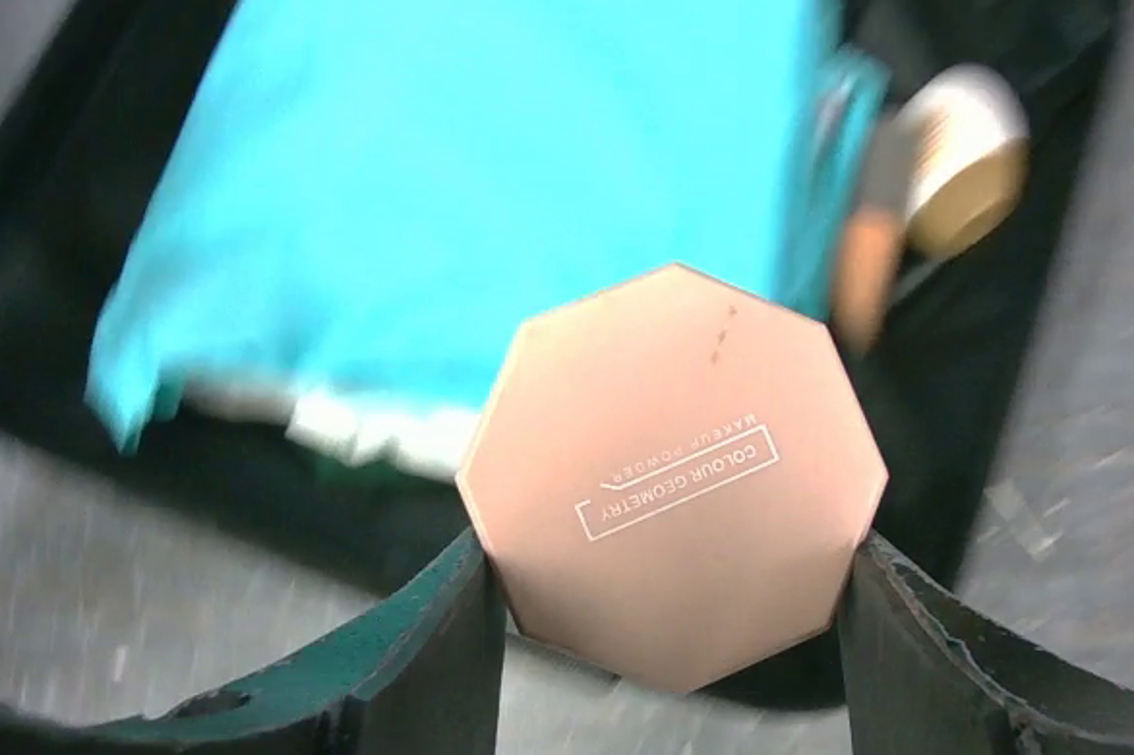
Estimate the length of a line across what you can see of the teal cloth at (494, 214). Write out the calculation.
Physical size ≈ 29.1 cm
Opposite edges: (148, 214), (842, 214)
Apparent size = 842 − 148 = 694 px
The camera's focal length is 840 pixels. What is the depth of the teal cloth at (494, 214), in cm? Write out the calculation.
Distance from the camera = focal length × physical size / apparent size = 840 × 29.1 / 694 = 35.2 cm
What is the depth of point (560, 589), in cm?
13.0
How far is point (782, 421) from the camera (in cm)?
13.2
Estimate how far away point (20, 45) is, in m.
0.49
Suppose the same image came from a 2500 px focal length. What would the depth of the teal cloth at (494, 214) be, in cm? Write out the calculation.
Distance from the camera = focal length × physical size / apparent size = 2500 × 29.1 / 694 = 104.8 cm
